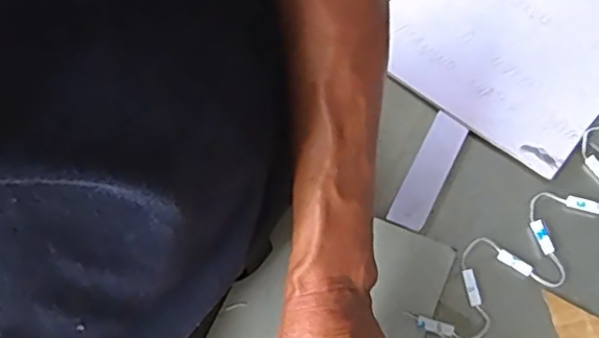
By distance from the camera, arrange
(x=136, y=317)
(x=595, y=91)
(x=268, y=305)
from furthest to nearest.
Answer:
(x=595, y=91) > (x=268, y=305) > (x=136, y=317)

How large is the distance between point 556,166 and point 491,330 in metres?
0.14

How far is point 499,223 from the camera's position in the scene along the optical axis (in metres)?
0.46

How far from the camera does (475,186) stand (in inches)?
18.86

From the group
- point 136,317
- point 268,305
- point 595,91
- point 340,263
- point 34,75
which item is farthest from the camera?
point 595,91

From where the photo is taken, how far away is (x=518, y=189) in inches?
18.69

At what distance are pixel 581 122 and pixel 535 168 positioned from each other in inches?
2.23

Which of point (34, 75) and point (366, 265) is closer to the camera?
point (34, 75)

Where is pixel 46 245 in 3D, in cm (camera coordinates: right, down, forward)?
(-9.7, 3.0, 26.6)

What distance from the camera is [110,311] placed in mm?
304

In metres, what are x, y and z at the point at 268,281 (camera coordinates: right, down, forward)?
(-0.020, 0.078, 0.450)

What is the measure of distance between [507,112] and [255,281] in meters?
0.24

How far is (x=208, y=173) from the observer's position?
302 mm

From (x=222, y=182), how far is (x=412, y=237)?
195 millimetres

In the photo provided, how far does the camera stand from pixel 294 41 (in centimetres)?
35.4

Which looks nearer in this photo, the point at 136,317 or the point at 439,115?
the point at 136,317

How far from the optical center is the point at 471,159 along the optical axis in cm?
49.0

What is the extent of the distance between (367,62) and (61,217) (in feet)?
0.59

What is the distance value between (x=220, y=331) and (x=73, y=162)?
0.23m

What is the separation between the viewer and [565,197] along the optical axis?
46.3cm

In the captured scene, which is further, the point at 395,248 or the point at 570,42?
the point at 570,42

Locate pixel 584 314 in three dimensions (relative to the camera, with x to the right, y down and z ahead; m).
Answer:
(0.202, 0.103, 0.426)

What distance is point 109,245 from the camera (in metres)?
0.28
